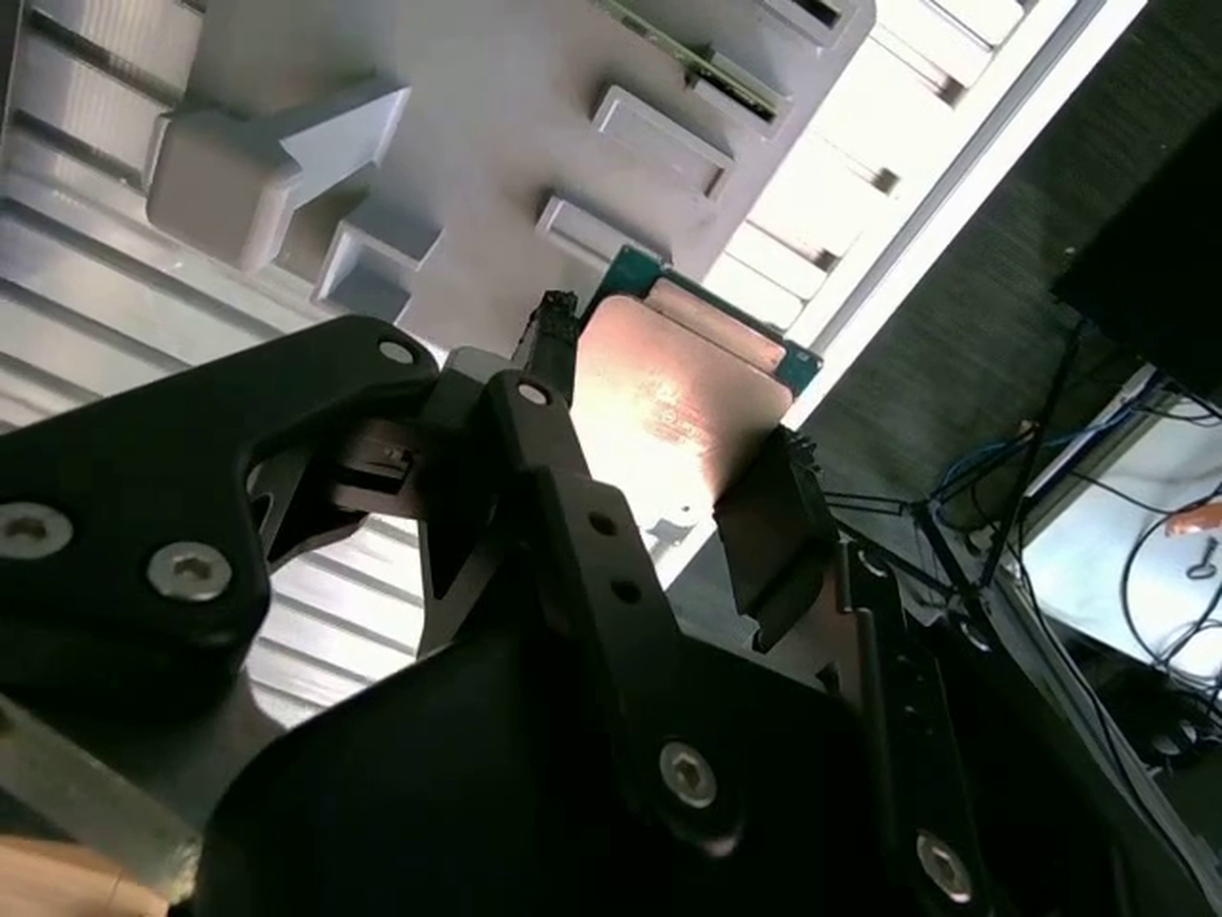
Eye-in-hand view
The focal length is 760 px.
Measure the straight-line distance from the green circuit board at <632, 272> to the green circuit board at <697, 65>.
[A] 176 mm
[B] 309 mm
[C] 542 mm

[A]

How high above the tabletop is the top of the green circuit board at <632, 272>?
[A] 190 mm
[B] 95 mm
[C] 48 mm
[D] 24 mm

[A]

